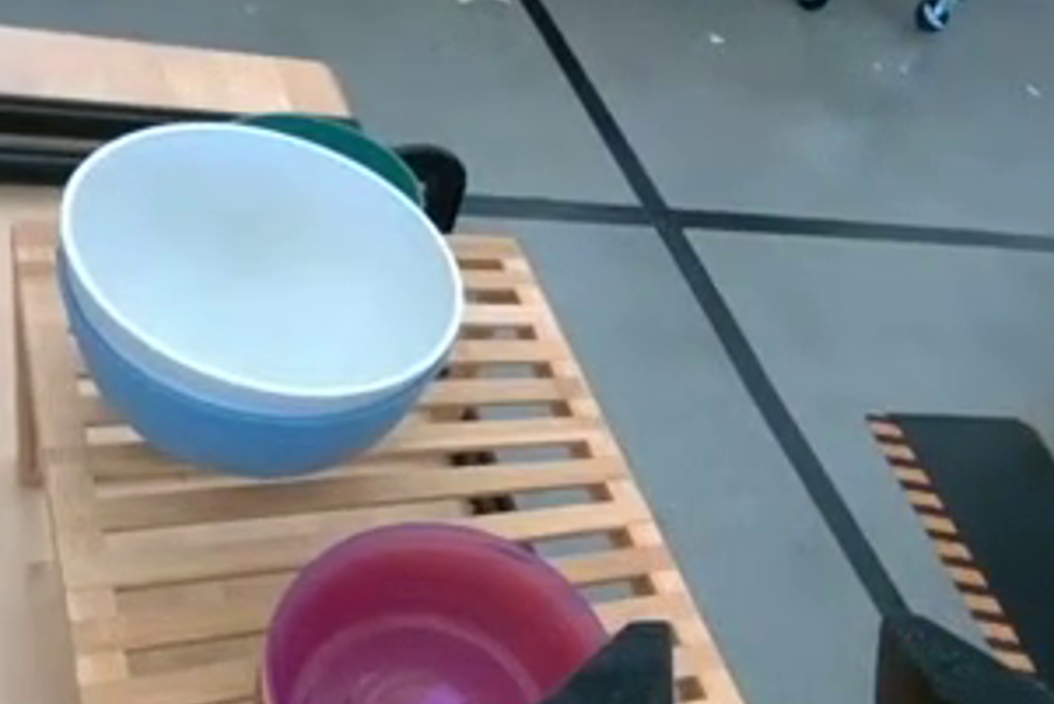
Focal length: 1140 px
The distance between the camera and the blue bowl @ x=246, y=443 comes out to 42 centimeters.
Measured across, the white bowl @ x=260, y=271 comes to 15 centimeters.
